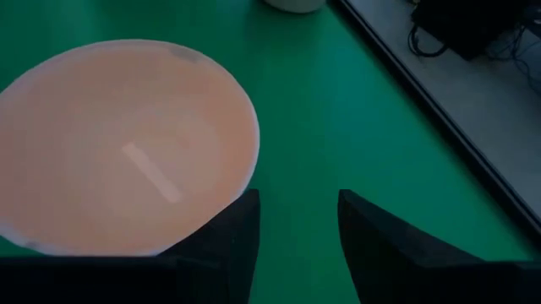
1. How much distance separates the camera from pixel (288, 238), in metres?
0.267
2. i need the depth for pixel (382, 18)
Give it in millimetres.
2137
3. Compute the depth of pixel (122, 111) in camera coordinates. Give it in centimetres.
25.2
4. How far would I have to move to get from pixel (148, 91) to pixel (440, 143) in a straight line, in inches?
14.6
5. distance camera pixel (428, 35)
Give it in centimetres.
210.3
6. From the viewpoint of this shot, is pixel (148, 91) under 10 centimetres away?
no
